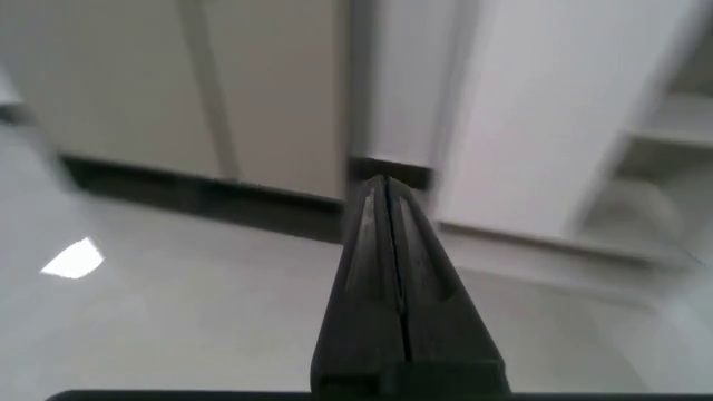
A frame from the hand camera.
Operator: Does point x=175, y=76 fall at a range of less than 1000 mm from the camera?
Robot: Yes
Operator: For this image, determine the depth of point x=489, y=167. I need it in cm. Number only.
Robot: 52.4
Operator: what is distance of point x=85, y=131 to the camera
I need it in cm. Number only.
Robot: 66.9
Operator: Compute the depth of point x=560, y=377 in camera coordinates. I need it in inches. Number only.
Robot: 21.2
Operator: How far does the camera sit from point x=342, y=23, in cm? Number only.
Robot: 44.2
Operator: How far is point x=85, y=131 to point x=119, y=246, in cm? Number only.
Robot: 22.5
